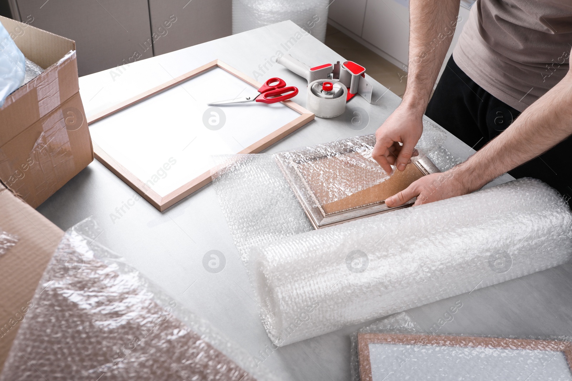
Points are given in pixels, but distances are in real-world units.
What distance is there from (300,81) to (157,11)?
1.64 meters

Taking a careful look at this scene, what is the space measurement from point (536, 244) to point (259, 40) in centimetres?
110

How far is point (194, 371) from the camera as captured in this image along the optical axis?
0.39 m

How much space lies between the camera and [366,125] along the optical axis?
43.5 inches

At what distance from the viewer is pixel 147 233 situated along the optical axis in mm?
793

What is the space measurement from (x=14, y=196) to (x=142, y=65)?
30.6 inches

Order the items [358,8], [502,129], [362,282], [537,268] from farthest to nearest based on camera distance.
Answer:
[358,8]
[502,129]
[537,268]
[362,282]

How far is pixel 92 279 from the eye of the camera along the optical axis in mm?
429

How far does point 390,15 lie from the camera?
2.86m

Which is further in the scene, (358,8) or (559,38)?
(358,8)

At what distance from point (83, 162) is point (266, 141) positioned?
44 cm

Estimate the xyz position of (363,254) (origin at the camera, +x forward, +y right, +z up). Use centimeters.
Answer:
(65, 13, -11)

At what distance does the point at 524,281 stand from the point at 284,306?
51 cm

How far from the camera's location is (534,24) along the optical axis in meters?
0.97

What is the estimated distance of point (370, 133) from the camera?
1.08m

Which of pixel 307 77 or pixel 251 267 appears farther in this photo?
pixel 307 77

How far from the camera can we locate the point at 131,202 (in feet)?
2.79

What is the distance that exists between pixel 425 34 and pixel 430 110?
1.30ft

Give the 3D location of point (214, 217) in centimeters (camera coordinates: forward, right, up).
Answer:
(84, -16, -6)

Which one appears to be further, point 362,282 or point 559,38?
point 559,38

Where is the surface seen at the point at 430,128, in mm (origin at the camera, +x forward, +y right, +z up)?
(1085, 411, 178)

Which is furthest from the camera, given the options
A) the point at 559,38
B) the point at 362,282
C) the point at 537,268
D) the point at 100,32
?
the point at 100,32

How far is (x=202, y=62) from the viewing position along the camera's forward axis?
125 cm
